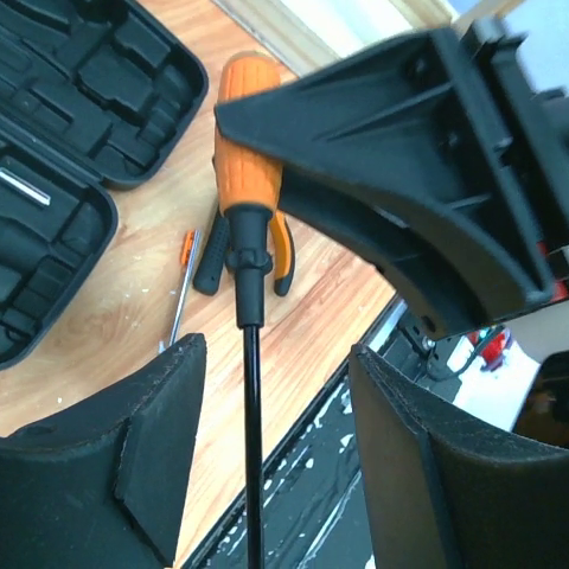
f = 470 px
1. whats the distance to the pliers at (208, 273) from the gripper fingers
22.0 centimeters in a straight line.
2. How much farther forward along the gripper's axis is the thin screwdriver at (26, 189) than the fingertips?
15.4 centimeters.
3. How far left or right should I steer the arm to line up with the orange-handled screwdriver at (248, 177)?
It comes to 1.0 centimeters left.
